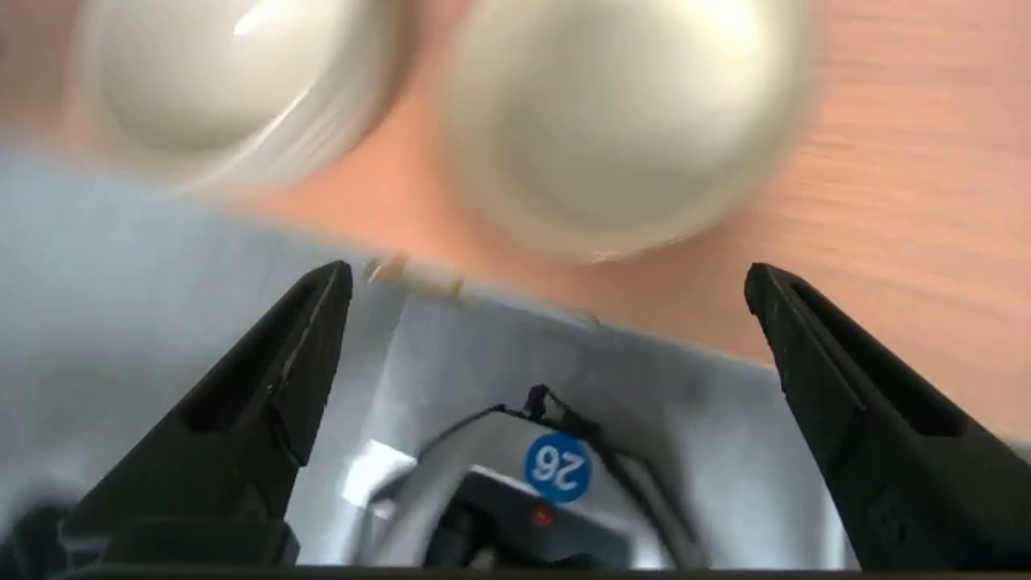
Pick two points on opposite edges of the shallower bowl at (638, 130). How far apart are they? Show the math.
Real size ≈ 13.3 cm
Edges: (442, 130), (799, 130)
Size in pixels = 799 - 442 = 357 px
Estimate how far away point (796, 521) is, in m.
0.811
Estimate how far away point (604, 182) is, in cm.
21.8
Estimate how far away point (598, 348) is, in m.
0.950
